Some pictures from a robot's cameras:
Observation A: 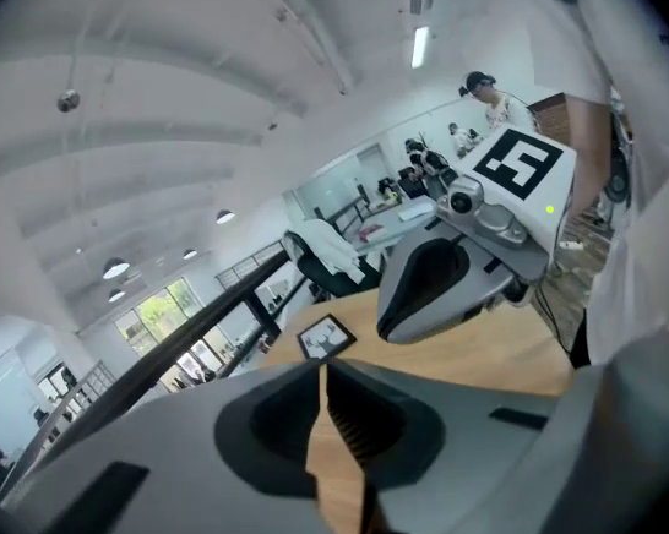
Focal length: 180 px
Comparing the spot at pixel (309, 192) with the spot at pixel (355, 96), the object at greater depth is the spot at pixel (309, 192).
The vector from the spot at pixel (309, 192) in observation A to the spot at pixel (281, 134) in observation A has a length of 1.77 m.
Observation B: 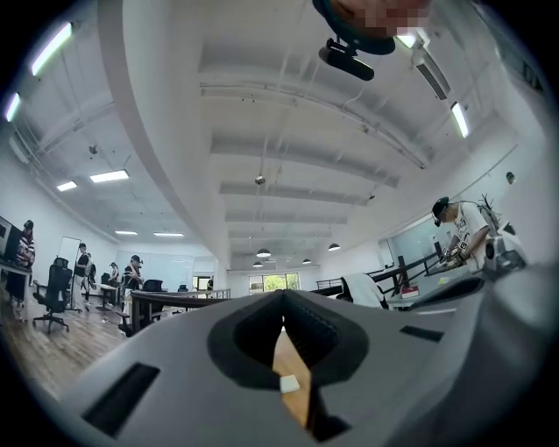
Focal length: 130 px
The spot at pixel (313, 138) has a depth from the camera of 2.41 m.
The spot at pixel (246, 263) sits 5.86 m from the camera.
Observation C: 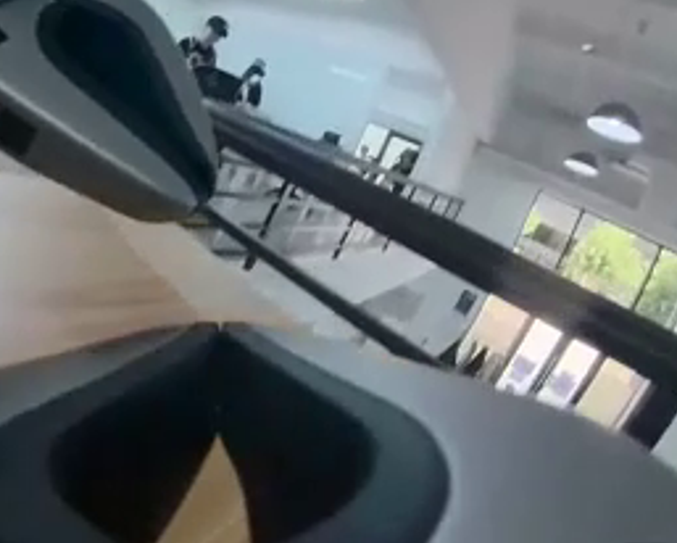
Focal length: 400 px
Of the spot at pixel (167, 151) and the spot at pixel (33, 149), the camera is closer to the spot at pixel (33, 149).
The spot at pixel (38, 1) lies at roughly 0.08 m from the camera.
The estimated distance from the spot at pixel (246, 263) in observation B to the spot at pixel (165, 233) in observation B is 3.59 m.
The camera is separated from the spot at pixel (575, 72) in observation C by 4.66 m.
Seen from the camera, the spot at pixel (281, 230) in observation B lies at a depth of 5.65 m.
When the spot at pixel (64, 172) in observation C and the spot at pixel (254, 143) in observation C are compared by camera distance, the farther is the spot at pixel (254, 143) in observation C.
